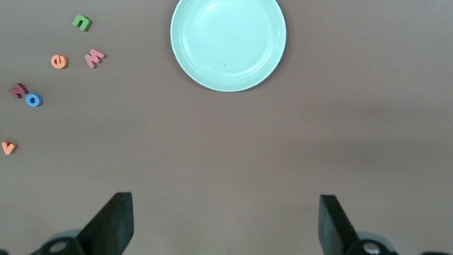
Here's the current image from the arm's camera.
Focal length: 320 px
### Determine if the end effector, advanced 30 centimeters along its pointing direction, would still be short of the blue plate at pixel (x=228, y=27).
yes

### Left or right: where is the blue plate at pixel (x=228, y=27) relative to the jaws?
left

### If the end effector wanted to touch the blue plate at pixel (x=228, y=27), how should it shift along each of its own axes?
left: 2.3 centimeters; up: 11.6 centimeters; forward: 41.6 centimeters

